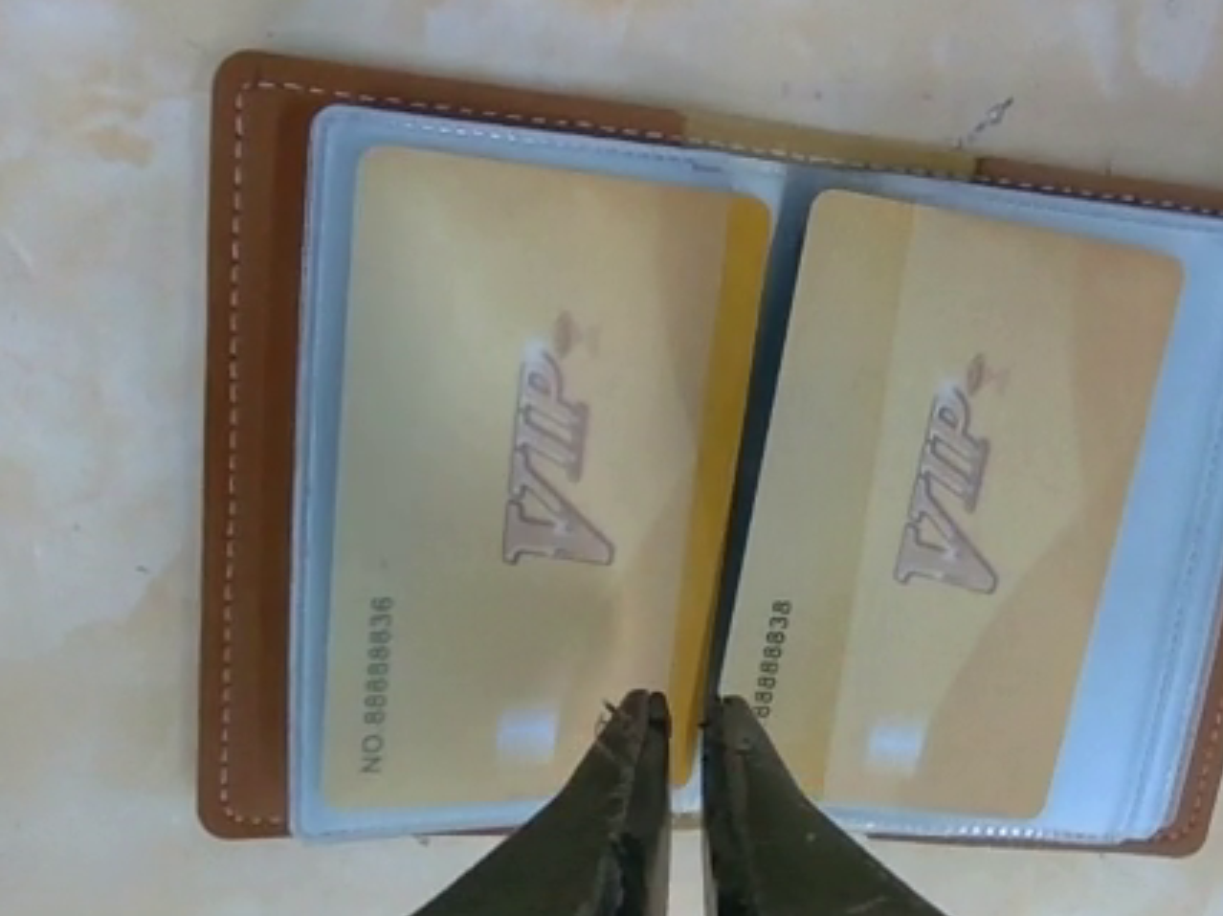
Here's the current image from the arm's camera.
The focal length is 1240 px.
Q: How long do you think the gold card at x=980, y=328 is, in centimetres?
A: About 8.6 centimetres.
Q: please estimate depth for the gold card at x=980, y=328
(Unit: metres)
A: About 0.169 metres.
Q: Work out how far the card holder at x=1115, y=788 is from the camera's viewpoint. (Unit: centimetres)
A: About 20.1 centimetres.
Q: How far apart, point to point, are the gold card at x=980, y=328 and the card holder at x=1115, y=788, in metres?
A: About 0.081 metres.
